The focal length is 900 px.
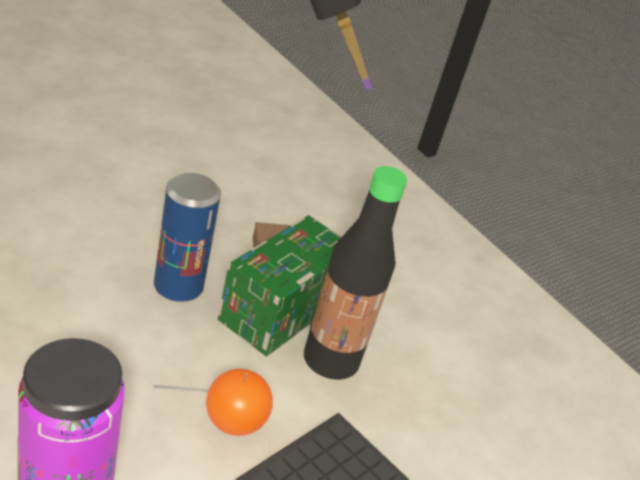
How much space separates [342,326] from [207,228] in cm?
16.3

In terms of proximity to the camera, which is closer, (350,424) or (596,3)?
(350,424)

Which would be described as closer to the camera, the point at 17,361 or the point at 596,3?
the point at 17,361

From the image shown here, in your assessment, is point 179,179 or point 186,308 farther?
point 186,308

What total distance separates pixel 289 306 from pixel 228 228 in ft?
0.660

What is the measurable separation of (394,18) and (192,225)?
2585 millimetres

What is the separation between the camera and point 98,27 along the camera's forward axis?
1.345 m

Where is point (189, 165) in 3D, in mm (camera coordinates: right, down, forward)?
(-163, -93, 1124)

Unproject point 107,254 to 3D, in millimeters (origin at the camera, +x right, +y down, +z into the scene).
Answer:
(-228, 16, 967)

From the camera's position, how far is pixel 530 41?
11.146ft

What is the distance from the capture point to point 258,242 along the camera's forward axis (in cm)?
99.7

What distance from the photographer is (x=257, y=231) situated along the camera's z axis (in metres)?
1.011

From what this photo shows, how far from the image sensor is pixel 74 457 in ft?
2.139

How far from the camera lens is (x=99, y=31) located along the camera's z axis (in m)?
1.336

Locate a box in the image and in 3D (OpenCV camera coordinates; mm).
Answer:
(277, 285), at (-41, 44, 866)

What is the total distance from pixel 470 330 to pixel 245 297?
270 millimetres

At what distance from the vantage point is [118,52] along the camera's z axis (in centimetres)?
130.1

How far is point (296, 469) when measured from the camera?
0.784 meters

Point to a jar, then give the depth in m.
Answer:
(69, 412), 0.624 m
